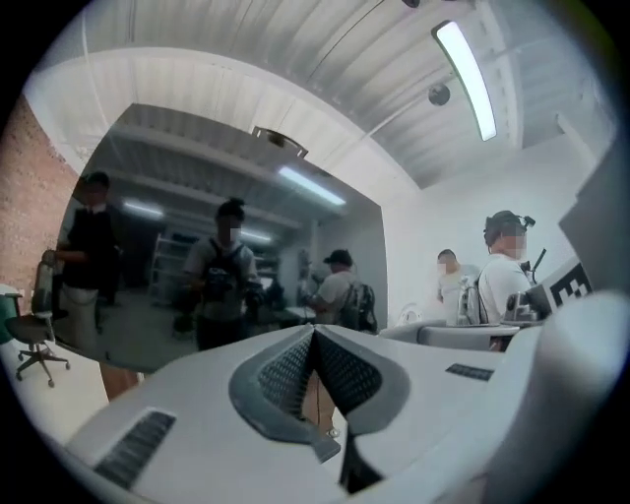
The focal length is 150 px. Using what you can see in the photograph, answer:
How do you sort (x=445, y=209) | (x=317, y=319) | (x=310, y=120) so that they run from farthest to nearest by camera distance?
(x=445, y=209) > (x=310, y=120) > (x=317, y=319)

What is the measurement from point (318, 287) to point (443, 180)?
284.9 cm

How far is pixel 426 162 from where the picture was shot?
1.84 meters

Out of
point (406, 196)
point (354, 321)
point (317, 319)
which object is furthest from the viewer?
point (406, 196)

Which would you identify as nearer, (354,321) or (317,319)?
(317,319)

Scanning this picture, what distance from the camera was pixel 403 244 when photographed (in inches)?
94.13

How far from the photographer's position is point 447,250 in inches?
62.99

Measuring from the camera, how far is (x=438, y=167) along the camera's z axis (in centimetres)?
186.5

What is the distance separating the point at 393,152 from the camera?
1.77 metres

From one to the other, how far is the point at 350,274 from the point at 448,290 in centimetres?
179.8

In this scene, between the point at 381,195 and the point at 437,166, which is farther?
the point at 381,195

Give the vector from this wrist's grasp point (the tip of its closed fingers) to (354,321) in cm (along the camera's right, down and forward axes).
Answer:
(17.2, 26.9, 50.1)

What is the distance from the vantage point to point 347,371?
6.7cm

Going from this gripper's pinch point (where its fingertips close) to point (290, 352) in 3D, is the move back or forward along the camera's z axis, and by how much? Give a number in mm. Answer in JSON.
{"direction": "back", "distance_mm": 34}

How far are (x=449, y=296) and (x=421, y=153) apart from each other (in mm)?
2055

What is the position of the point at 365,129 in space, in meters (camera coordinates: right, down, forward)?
(0.615, -1.444, 1.440)

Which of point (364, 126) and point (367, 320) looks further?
point (364, 126)

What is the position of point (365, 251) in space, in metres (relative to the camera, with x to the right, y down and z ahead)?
(0.263, 0.011, 0.738)

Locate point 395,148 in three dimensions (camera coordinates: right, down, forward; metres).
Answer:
(1.147, -1.442, 1.711)

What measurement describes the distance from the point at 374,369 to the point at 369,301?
0.72 metres

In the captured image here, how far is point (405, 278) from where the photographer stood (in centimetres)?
222.8

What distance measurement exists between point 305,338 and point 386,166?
264.0 centimetres

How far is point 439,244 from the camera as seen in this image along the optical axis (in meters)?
1.86

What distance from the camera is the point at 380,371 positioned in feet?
0.16

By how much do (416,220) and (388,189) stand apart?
0.82 m

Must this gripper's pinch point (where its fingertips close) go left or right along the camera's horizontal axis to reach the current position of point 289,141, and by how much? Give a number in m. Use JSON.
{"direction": "left", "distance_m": 0.125}

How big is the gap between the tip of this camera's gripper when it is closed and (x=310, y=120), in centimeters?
207.6
